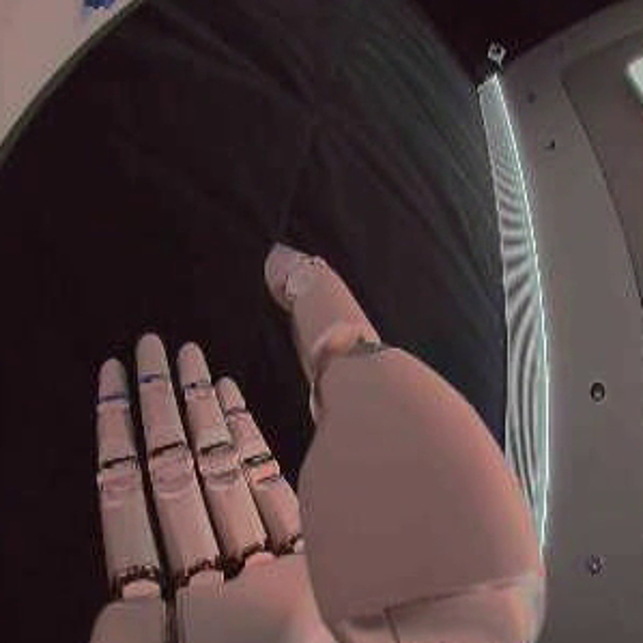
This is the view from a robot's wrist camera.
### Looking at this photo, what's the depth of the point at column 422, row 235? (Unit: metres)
1.094

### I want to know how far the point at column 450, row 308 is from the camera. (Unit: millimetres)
1145

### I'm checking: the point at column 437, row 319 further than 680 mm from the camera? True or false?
true

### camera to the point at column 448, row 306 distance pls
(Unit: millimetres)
1136

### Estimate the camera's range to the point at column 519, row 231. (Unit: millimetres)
1653

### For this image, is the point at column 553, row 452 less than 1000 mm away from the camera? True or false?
false

